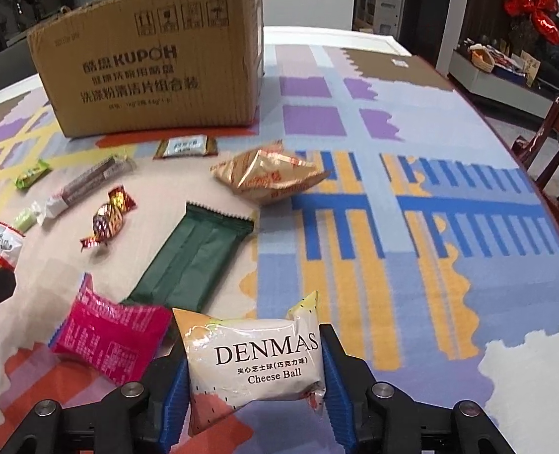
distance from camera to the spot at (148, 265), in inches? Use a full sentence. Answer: The spot at (148, 265) has a depth from the camera of 7.8 inches.
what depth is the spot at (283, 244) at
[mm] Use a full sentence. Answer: Looking through the camera, the spot at (283, 244) is about 211 millimetres away.
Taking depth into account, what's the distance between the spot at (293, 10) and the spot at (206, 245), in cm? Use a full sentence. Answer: From the spot at (293, 10) to the spot at (206, 245) it is 140.0 centimetres.
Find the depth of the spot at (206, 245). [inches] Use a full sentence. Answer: From the lens, the spot at (206, 245) is about 7.7 inches away.
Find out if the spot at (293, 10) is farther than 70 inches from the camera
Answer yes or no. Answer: no
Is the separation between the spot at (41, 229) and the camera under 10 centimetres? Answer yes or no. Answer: no
